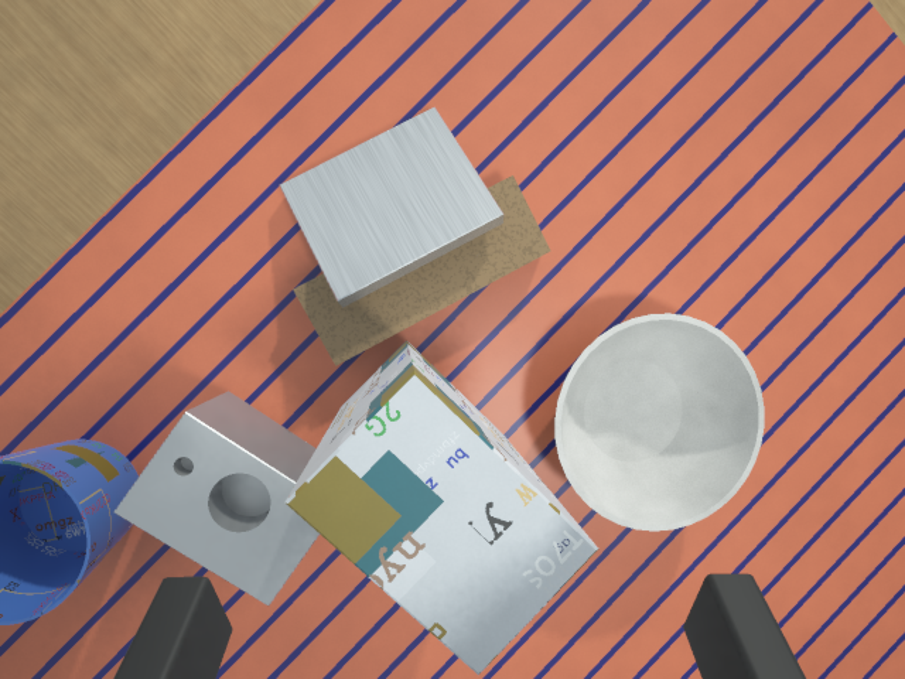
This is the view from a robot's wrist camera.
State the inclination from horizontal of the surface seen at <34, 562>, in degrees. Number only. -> 84
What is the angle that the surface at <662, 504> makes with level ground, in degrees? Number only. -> 61
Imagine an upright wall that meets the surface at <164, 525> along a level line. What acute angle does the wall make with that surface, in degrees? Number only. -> 90
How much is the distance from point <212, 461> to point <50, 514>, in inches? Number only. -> 4.6
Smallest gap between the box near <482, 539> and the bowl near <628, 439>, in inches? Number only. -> 0.8
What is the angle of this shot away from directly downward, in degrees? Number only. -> 7
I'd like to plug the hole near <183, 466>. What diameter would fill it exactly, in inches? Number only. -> 0.3
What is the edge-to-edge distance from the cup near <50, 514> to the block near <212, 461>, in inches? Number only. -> 0.4
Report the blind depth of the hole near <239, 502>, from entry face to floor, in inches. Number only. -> 0.7
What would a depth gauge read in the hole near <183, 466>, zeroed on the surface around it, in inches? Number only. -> 0.3
